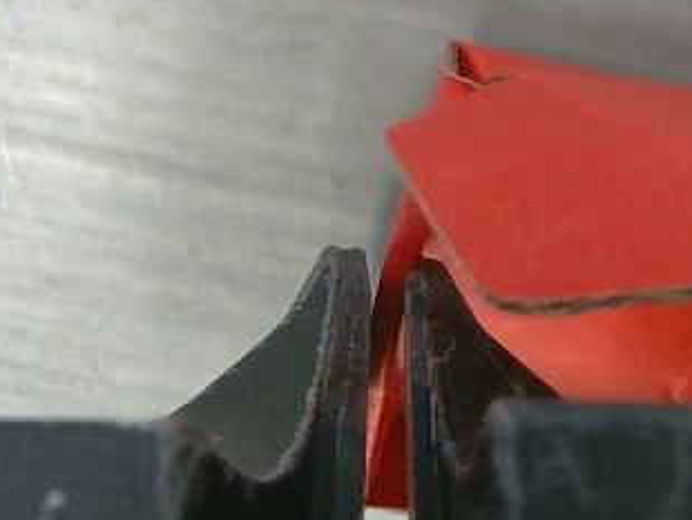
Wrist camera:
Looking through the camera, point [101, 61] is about 159 millimetres away.
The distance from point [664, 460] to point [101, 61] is 144 millimetres.
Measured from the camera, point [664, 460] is 34 millimetres away.
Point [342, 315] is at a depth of 117 millimetres.
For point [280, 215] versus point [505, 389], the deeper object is point [280, 215].
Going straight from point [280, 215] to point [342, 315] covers 53 millimetres.
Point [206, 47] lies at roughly 157 millimetres from the camera.
